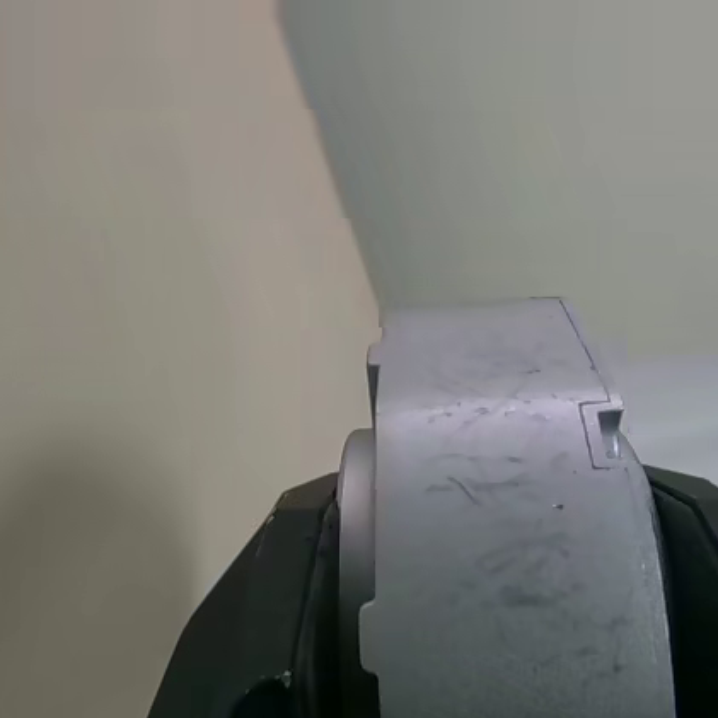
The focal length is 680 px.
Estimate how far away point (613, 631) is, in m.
0.064
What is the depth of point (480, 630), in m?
0.065
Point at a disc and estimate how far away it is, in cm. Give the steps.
Position in the image: (497, 544)
Endpoints: (376, 568), (658, 542)
Apparent size = sqrt((658 - 376)^2 + (568 - 542)^2) = 283 px
True size ≈ 2.9 cm
Distance = focal length * true size / apparent size = 680 * 2.9 / 283 = 7.0 cm
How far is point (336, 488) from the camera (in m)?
0.086
